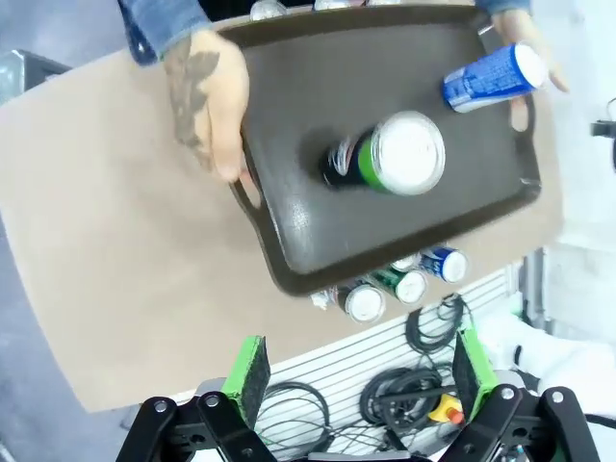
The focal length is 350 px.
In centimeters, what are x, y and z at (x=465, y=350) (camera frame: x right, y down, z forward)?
(5.8, 4.3, 11.5)

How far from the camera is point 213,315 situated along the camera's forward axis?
558mm

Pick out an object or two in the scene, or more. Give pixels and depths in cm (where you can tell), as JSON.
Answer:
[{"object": "black can", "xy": [395, 156]}, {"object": "tray", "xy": [317, 222], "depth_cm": 41.1}, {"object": "blue can", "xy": [491, 76]}]

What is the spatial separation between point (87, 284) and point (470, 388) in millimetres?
579

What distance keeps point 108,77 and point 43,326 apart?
44.6 centimetres

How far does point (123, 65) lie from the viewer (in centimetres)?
46.3

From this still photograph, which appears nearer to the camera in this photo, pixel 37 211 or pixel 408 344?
pixel 37 211

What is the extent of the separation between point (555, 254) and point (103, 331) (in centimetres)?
225.2

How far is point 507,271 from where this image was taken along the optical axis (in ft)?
2.922

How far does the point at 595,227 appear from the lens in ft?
4.722

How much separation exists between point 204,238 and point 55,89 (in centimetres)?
37.1

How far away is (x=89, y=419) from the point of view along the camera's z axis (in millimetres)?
1352

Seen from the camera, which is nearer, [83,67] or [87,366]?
[83,67]

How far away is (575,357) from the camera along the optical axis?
56.7cm

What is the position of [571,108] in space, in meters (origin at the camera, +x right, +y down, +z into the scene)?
(1.421, -0.684, 1.406)

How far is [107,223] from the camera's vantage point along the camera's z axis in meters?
0.495

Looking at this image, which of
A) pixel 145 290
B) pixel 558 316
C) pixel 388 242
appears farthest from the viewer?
pixel 558 316

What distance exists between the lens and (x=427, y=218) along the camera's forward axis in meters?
0.452
